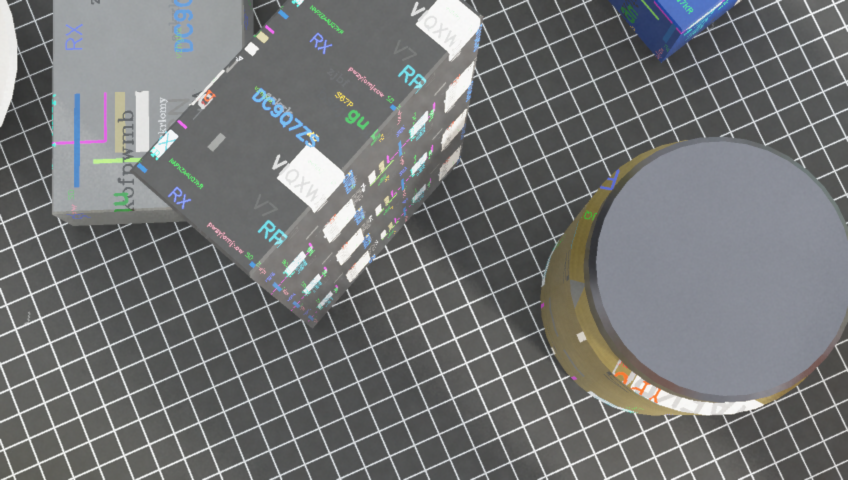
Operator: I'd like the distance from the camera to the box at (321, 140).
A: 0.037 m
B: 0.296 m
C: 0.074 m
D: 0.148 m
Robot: B
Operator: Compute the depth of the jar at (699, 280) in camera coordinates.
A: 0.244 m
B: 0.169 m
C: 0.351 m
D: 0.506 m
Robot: C
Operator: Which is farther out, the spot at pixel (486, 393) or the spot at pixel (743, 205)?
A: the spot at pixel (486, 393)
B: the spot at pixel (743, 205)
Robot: A
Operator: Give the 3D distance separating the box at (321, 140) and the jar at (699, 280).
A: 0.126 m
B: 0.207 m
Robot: A
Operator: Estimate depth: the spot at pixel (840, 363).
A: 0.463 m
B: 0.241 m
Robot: A
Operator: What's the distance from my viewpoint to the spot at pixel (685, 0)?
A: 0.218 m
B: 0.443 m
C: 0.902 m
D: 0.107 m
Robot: B
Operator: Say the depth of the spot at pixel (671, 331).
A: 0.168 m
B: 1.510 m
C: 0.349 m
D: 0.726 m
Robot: C
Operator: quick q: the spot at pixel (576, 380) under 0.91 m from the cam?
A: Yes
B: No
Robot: A
